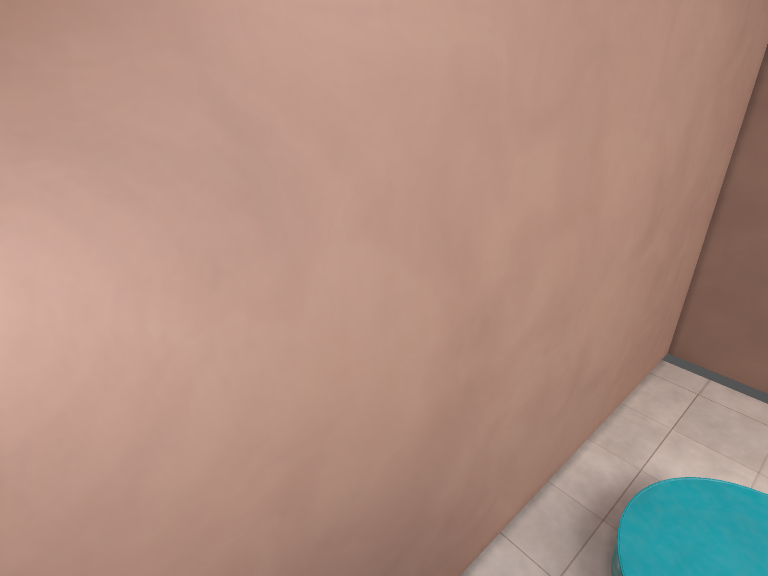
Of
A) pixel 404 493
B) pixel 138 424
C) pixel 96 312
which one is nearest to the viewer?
pixel 96 312

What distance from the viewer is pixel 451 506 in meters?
1.550

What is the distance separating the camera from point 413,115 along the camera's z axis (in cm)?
83.1

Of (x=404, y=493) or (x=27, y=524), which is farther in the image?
(x=404, y=493)

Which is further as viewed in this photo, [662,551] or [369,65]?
[662,551]

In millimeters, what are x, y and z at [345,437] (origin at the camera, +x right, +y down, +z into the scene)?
(-91, 352, 1027)

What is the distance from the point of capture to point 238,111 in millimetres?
620

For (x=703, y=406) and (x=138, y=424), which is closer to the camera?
(x=138, y=424)

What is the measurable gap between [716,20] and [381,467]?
6.505 ft

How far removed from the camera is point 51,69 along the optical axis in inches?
18.77

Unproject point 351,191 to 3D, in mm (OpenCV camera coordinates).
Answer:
(-59, -176, 796)

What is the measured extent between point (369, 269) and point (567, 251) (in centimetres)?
86.5

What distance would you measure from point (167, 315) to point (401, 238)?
47.4cm

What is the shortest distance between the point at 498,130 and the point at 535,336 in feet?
2.586

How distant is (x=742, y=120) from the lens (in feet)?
7.516

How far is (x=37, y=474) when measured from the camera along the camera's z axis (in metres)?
0.609

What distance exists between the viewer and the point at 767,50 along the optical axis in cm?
213.5

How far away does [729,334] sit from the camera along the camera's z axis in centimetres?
270.1

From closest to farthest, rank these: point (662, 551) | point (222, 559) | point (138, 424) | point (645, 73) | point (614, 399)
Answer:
point (138, 424) < point (222, 559) < point (645, 73) < point (662, 551) < point (614, 399)

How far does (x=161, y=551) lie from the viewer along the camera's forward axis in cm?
79.2

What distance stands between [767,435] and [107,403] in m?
3.123

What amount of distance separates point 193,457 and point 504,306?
0.917m

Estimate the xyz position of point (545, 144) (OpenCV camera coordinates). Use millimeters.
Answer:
(429, -381, 1158)
